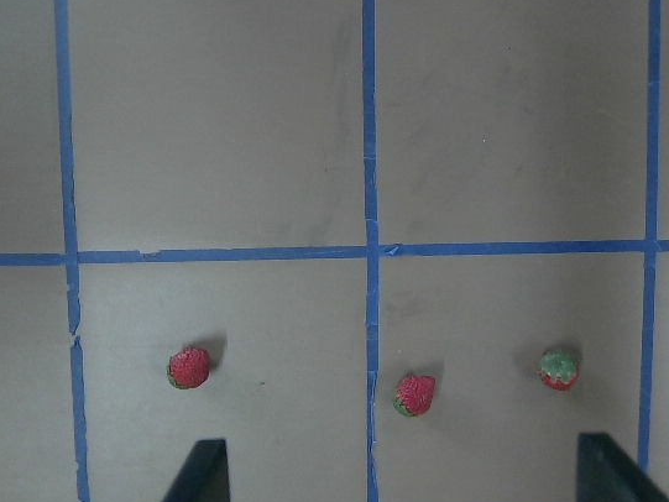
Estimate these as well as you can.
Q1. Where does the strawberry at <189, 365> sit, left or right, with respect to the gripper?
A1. left

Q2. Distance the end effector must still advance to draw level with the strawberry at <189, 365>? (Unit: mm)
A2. 280

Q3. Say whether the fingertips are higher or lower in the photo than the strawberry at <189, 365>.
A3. lower

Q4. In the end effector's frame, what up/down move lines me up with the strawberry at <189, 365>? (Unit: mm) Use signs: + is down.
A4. 67

